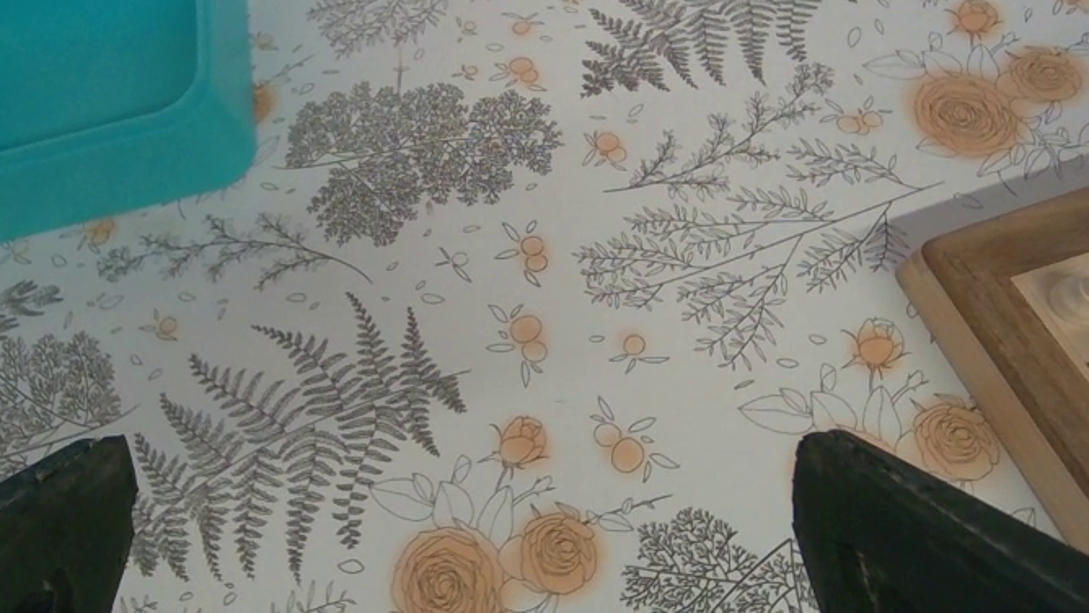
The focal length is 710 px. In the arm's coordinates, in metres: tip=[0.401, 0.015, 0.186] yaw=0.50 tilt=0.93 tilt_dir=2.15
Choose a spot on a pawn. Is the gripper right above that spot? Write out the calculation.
Pawn: at (1084, 299)
Spot straight below the gripper: (519, 551)
Gap right in the image ~ 0.190 m
Gap up in the image ~ 0.071 m
Image right, in the arm's axes = (cos(yaw), sin(yaw)) = (cos(0.50), sin(0.50)) = (0.878, 0.479)
Image up, in the arm's axes = (-sin(yaw), cos(yaw)) = (-0.479, 0.878)
Move = gap right * image right + gap up * image up = 0.190 * (0.878, 0.479) + 0.071 * (-0.479, 0.878) = (0.133, 0.153) m
Goal = tip + move = (0.401, 0.015) + (0.133, 0.153) = (0.534, 0.168) m
Distance to move = sqrt(0.133**2 + 0.153**2) = 0.203 m
Lined up (within 0.02 m)? 0.203 >= 0.02, so no
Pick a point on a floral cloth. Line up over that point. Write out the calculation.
Floral cloth: at (665, 66)
Spot straight below the gripper: (519, 551)
Gap right in the image ~ 0.080 m
Gap up in the image ~ 0.206 m
Image right, in the arm's axes = (cos(yaw), sin(yaw)) = (cos(0.50), sin(0.50)) = (0.878, 0.479)
Image up, in the arm's axes = (-sin(yaw), cos(yaw)) = (-0.479, 0.878)
Move = gap right * image right + gap up * image up = 0.080 * (0.878, 0.479) + 0.206 * (-0.479, 0.878) = (-0.028, 0.219) m
Goal = tip + move = (0.401, 0.015) + (-0.028, 0.219) = (0.373, 0.234) m
Distance to move = sqrt((-0.028)**2 + 0.219**2) = 0.221 m
Lined up to begin with (within 0.02 m)? 0.221 >= 0.02, so no
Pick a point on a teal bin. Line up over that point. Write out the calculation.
Teal bin: at (33, 106)
Spot straight below the gripper: (519, 551)
Gap right in the image ~ -0.247 m
Gap up in the image ~ 0.216 m
Image right, in the arm's axes = (cos(yaw), sin(yaw)) = (cos(0.50), sin(0.50)) = (0.878, 0.479)
Image up, in the arm's axes = (-sin(yaw), cos(yaw)) = (-0.479, 0.878)
Move = gap right * image right + gap up * image up = -0.247 * (0.878, 0.479) + 0.216 * (-0.479, 0.878) = (-0.320, 0.071) m
Goal = tip + move = (0.401, 0.015) + (-0.320, 0.071) = (0.081, 0.086) m
Distance to move = sqrt((-0.320)**2 + 0.071**2) = 0.328 m
Lined up to begin with (within 0.02 m)? 0.328 >= 0.02, so no
